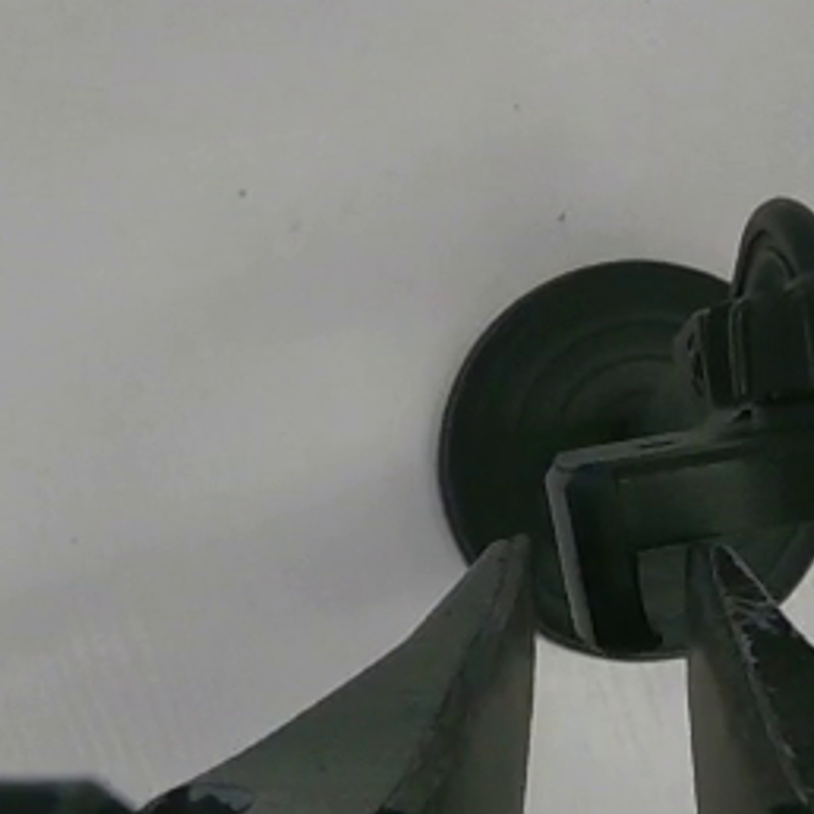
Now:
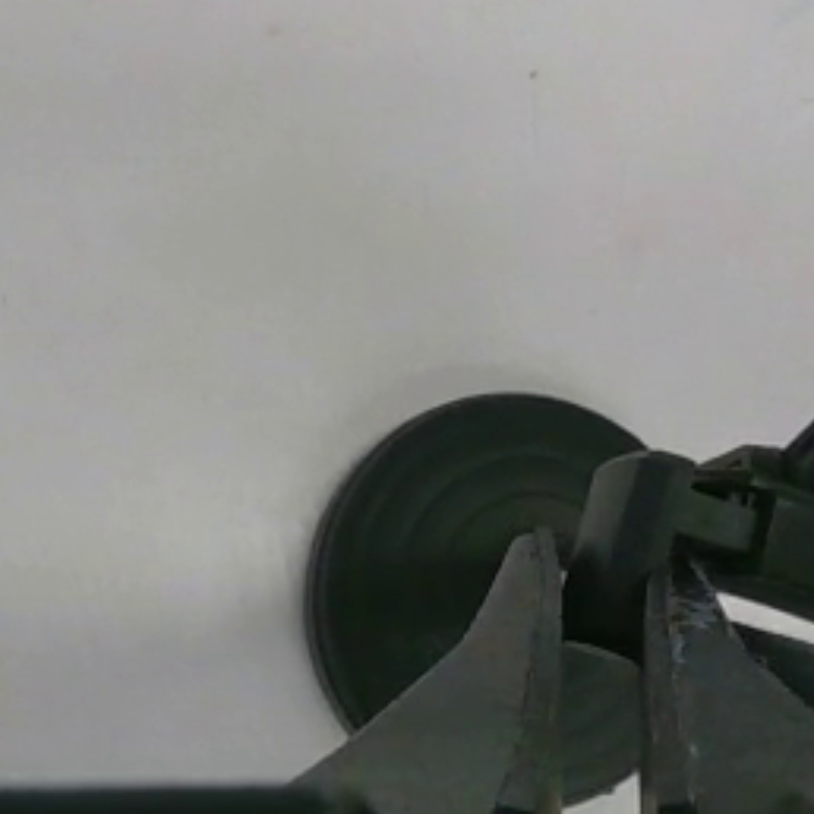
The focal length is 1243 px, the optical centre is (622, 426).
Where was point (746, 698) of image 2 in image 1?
on the gripper
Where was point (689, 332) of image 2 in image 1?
hidden
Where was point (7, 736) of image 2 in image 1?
out of view
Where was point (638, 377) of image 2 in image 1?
hidden
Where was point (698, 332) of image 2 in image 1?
hidden
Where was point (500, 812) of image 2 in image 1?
on the gripper
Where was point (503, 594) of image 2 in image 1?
on the gripper
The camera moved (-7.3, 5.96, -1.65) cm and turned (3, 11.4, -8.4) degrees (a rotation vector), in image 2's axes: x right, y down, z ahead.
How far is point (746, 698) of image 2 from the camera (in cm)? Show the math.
Match in image 1: it moves with the camera, so can't triangulate
Depth ≈ 9.6 cm
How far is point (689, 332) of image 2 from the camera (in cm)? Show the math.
Match in image 1: hidden, so can't triangulate
Depth ≈ 36.4 cm
